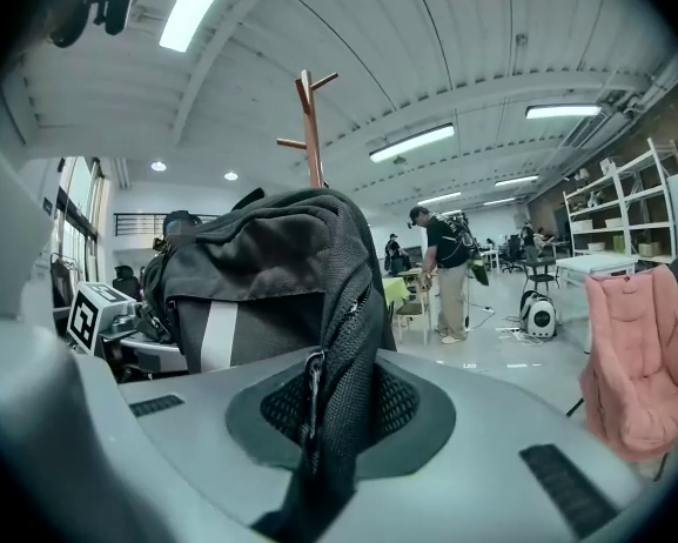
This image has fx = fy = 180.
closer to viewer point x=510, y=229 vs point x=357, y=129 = point x=357, y=129
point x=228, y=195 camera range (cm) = 348
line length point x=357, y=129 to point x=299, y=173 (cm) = 140
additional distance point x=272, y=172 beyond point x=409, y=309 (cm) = 83
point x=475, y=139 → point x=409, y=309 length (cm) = 326
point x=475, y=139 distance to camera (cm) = 221
